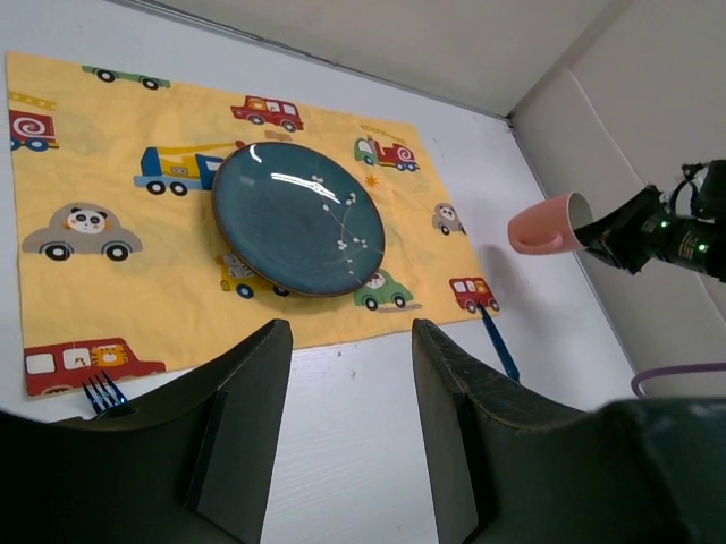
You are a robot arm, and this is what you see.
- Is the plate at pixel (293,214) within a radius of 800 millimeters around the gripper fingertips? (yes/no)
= Yes
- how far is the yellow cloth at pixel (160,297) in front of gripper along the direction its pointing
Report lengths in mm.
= 163
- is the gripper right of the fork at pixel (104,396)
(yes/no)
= Yes
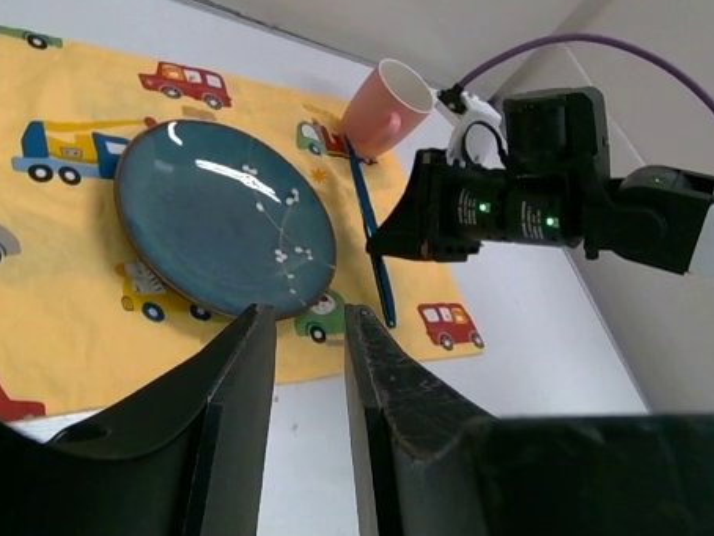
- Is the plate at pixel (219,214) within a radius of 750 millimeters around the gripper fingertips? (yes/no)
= Yes
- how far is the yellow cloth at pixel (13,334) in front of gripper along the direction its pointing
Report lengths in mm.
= 131
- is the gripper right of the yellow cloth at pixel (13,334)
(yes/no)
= Yes
